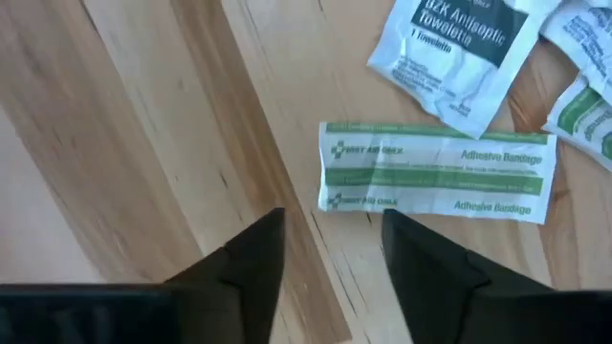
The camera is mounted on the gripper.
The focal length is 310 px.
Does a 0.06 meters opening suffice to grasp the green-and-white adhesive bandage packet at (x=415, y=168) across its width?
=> yes
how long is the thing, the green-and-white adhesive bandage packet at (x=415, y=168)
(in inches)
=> 3.5 inches
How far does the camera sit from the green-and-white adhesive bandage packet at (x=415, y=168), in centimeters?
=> 11.8 centimeters
